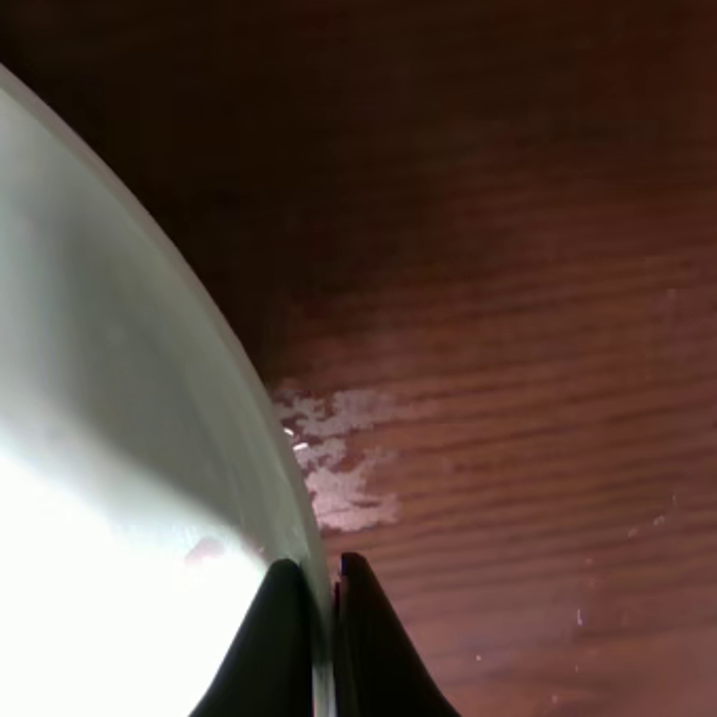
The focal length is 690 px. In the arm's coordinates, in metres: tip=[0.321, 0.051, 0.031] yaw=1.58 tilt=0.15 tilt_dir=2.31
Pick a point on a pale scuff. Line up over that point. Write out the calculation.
Pale scuff: pixel (340, 441)
Spot straight below the gripper: (276, 467)
Error right in the picture ~ 0.012 m
Error up in the picture ~ 0.005 m
Picture right, in the arm's axes = (cos(yaw), sin(yaw)) = (cos(1.58), sin(1.58)) = (-0.009, 1.000)
Picture up, in the arm's axes = (-sin(yaw), cos(yaw)) = (-1.000, -0.009)
Move = error right * picture right + error up * picture up = 0.012 * (-0.009, 1.000) + 0.005 * (-1.000, -0.009) = (-0.005, 0.012) m
New position = tip + move = (0.321, 0.051) + (-0.005, 0.012) = (0.316, 0.063) m
Distance to move = sqrt((-0.005)**2 + 0.012**2) = 0.013 m
Lined up before the move (within 0.02 m)? 0.013 < 0.02, so yes
